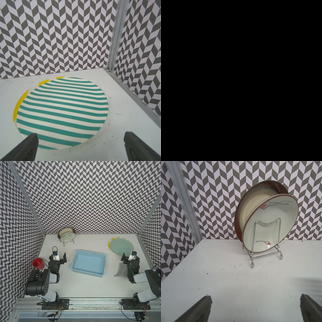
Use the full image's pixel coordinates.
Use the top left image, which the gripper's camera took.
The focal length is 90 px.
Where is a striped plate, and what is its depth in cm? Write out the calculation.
Pixel: (62, 108)
Edge pixels: (16, 126), (106, 99)
Apparent size = sqrt((106 - 16)^2 + (126 - 99)^2) = 94 px
True size ≈ 26.4 cm
Distance from the camera = focal length * true size / apparent size = 90 * 26.4 / 94 = 25.3 cm
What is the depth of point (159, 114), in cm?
28.5
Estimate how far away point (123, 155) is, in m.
0.177
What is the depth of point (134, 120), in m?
0.240
